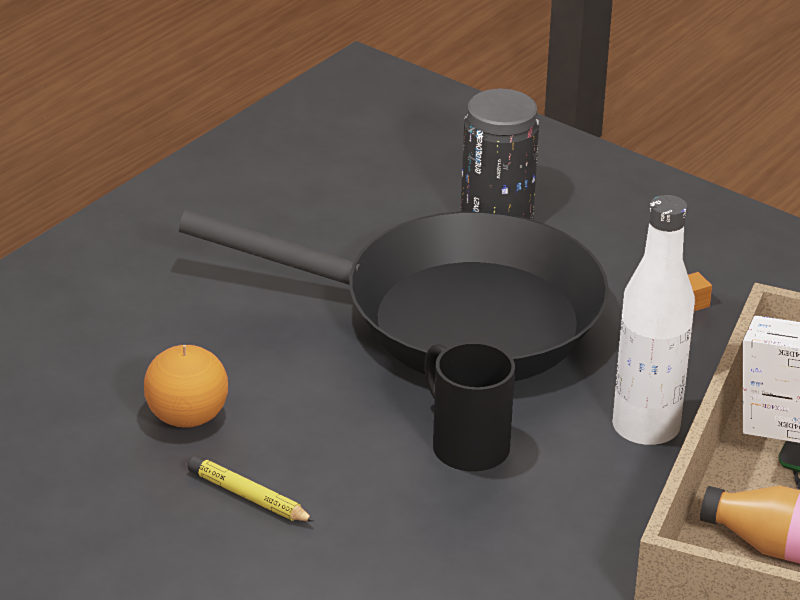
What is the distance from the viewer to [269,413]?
6.930 feet

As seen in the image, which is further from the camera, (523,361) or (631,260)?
(631,260)

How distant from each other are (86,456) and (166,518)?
0.110 m

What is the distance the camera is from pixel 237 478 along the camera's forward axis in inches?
79.32

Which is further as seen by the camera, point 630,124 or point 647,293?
point 630,124

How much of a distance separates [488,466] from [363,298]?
24.0 cm

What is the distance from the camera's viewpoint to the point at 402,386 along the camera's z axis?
2148mm

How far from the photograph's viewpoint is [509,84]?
3870 millimetres

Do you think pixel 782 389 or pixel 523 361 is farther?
pixel 523 361

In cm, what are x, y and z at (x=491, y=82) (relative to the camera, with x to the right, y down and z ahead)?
(14.9, -35.3, 387.4)

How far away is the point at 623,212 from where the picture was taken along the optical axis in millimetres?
2387

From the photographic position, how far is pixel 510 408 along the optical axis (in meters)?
2.039

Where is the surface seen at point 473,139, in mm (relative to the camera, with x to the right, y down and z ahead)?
(70, -153, 2280)

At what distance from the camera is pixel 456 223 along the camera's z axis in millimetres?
2299

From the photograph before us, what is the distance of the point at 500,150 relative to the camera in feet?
7.457

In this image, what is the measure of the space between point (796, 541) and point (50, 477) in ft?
2.063

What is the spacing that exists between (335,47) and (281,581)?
2.124 metres
